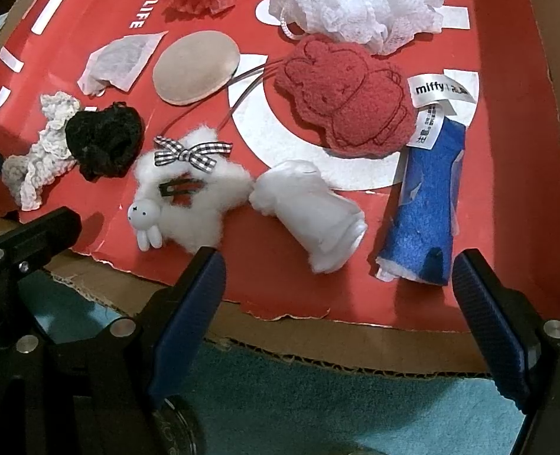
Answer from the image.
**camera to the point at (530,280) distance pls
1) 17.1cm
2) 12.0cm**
2

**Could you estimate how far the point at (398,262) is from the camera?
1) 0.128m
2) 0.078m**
1

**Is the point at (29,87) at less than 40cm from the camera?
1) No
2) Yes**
2

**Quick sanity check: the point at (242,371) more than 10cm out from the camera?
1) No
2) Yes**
2

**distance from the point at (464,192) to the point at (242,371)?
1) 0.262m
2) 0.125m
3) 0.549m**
2

